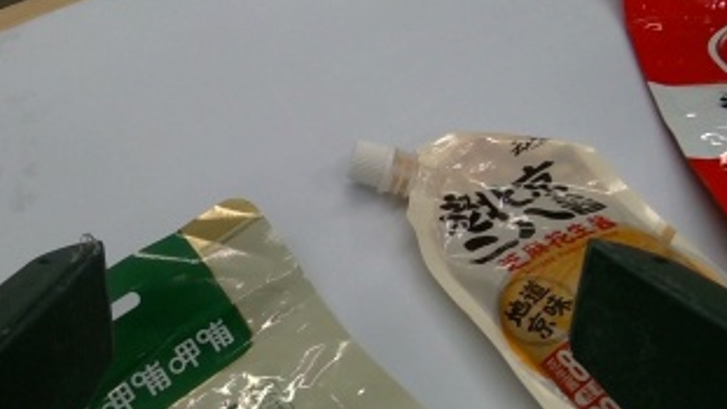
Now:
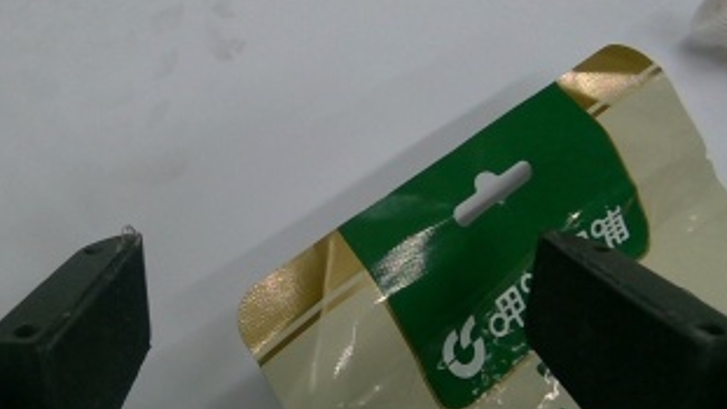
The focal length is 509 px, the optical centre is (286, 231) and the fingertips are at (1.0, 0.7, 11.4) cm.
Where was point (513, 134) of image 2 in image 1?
[136, 268]
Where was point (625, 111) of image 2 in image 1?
[228, 248]
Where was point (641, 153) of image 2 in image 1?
[240, 279]
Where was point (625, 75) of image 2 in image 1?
[233, 221]
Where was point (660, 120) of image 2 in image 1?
[259, 253]
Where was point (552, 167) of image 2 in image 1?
[160, 294]
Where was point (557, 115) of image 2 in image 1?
[171, 256]
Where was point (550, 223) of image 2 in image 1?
[158, 335]
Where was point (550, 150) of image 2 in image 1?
[161, 281]
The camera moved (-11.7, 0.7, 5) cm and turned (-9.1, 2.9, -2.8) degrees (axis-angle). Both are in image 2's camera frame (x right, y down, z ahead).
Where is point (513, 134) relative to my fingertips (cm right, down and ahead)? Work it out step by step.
In image 1: (136, 268)
Lens distortion: small
Corrected for the turn = (136, 268) rotated by (9.1, -2.9, 2.8) degrees = (107, 179)
Shift in x = 107 - 513 = -406 px
Pixels from centre = 107 - 286 = -179 px
Depth = (focal length * move right - pixels from centre * move ahead) / shift = (509 * (-11.7) - (-179) * 5) / (-406) = (-5955.3 - (-895)) / (-406) = -5060.3 / (-406) = 12.5 cm
Right of the camera = (x - centre x) * depth / focal length = (513 - 286) * 12.5 / 509 = 5.6 cm
Down from the camera = (y - centre y) * depth / focal length = (134 - 231) * 12.5 / 509 = -2.4 cm
From the fingertips = (right, down, depth) - fingertips = (5.6, -2.4, 12.5) - (1.0, 0.7, 11.4) = (4.6, -3.1, 1.1) cm
Is that point where the fingertips would close? no
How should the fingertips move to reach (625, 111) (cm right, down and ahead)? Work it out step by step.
In image 1: (228, 248)
Lens distortion: small
Corrected for the turn = (228, 248) rotated by (9.1, -2.9, 2.8) degrees = (202, 163)
Shift in x = 202 - 625 = -423 px
Pixels from centre = 202 - 286 = -84 px
Depth = (focal length * move right - pixels from centre * move ahead) / shift = (509 * (-11.7) - (-84) * 5) / (-423) = (-5955.3 - (-420)) / (-423) = -5535.3 / (-423) = 13.1 cm
Right of the camera = (x - centre x) * depth / focal length = (625 - 286) * 13.1 / 509 = 8.7 cm
Down from the camera = (y - centre y) * depth / focal length = (111 - 231) * 13.1 / 509 = -3.1 cm
From the fingertips = (right, down, depth) - fingertips = (8.7, -3.1, 13.1) - (1.0, 0.7, 11.4) = (7.7, -3.8, 1.7) cm
Is that point where the fingertips would close? no
